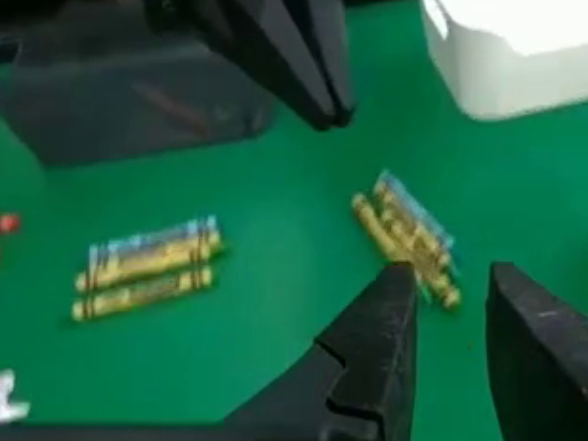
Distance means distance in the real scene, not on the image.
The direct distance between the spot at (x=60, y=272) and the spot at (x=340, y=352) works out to 36 centimeters.
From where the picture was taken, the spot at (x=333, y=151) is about 44 centimeters away.
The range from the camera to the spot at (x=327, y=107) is 18 centimeters.
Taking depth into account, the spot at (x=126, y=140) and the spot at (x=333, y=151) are 14 centimeters apart.
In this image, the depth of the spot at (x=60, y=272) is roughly 41 centimeters.
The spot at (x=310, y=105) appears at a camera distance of 19 centimeters.
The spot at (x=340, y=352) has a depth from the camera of 7 centimeters.
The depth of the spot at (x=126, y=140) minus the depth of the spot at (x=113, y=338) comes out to 10 centimeters.
